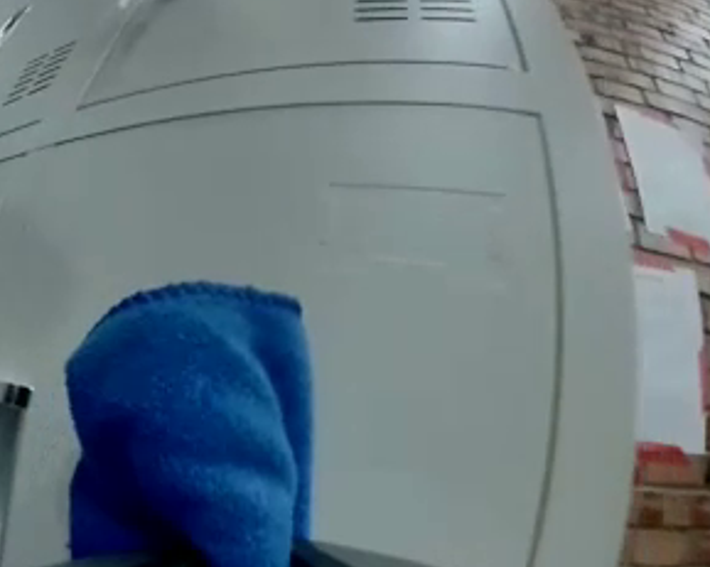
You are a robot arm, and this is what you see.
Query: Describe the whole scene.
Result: A blue cloth is held up in front of a pale grey metal cabinet or locker with vent slots near the top. To the right is a brick wall with white sheets of paper stuck on with red tape. Part of a shiny metallic object shows at the left edge.
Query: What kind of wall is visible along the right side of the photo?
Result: A brick wall
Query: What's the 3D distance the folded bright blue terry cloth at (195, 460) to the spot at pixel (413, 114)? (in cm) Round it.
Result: Roughly 16 cm
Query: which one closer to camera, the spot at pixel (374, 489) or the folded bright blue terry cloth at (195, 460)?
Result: The folded bright blue terry cloth at (195, 460)
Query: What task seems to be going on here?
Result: The gripper seems to be wiping down the front of a metal cabinet or locker with a cloth.
